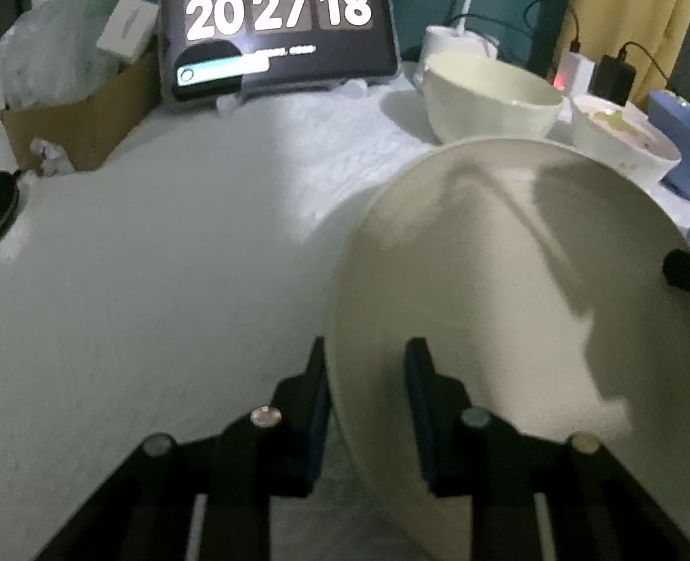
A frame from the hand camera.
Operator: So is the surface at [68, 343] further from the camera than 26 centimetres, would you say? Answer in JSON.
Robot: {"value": false}
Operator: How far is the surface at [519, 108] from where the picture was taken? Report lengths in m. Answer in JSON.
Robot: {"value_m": 0.203}
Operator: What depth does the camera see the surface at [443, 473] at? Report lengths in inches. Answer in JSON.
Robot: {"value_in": 2.6}
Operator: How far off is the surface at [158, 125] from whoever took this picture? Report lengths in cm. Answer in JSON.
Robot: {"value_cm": 29.2}
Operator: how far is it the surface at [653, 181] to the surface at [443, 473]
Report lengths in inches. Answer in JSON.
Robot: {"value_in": 12.5}
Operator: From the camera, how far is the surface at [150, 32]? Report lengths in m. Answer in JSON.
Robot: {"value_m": 0.235}
